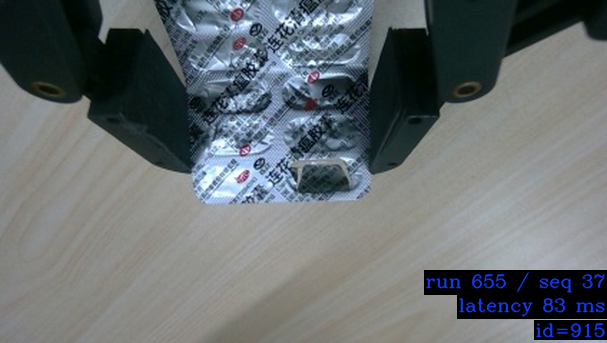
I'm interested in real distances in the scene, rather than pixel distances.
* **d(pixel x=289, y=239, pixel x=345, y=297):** 0.052 m
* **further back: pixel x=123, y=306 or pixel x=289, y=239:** pixel x=123, y=306
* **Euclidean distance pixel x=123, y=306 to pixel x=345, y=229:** 0.133 m
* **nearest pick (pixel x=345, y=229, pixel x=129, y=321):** pixel x=345, y=229
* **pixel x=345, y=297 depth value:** 0.171 m
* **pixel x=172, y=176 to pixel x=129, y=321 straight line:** 0.108 m
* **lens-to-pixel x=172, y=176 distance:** 0.134 m
